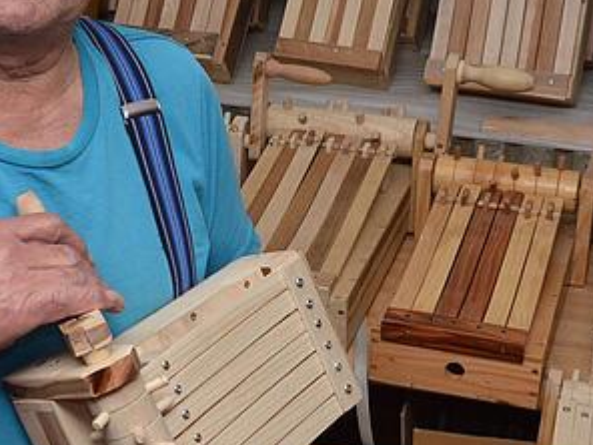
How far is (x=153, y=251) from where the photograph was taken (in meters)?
2.02

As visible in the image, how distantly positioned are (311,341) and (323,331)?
0.03 m

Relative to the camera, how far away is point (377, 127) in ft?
11.8

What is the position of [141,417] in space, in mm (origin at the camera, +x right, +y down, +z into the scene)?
(-200, 251, 1849)

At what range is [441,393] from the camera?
3.13 m

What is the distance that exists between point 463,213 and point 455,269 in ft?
0.68

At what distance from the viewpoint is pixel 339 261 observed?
3.26 m

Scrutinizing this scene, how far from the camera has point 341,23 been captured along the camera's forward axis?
3988 mm

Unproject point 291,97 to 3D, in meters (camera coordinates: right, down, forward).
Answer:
(-0.01, -0.33, 3.84)

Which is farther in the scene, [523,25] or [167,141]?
[523,25]

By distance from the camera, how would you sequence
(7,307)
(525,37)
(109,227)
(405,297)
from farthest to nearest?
(525,37)
(405,297)
(109,227)
(7,307)

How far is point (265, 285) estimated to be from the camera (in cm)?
214

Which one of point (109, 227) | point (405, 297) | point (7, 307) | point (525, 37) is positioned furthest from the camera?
point (525, 37)

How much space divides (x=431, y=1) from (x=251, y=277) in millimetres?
2568

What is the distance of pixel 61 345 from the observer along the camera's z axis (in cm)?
193

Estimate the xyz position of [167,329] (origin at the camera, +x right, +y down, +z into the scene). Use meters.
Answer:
(-0.17, 0.14, 1.93)

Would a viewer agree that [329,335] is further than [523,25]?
No

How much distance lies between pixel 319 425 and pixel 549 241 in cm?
125

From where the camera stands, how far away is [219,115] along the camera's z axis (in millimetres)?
2246

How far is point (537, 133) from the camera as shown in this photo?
3.73 m

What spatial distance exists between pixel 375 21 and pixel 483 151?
23.7 inches

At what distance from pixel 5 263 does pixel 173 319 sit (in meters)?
0.34

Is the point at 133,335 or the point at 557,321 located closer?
the point at 133,335
